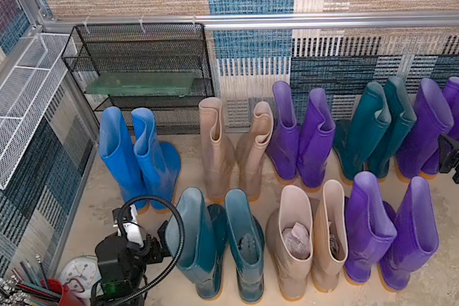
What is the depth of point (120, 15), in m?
0.951
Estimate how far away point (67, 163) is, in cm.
109.3
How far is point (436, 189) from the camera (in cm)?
106.2
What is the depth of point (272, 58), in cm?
107.5
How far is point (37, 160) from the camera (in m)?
0.945
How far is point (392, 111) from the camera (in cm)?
89.5
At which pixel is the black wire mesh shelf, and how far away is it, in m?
(165, 69), 1.096 m
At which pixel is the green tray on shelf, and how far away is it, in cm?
(109, 83), 99.7 cm
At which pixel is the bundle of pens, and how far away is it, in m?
(20, 295), 0.695 m
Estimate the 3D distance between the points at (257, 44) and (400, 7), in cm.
38.2
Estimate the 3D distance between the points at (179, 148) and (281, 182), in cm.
35.3
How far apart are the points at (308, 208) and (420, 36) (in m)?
0.636
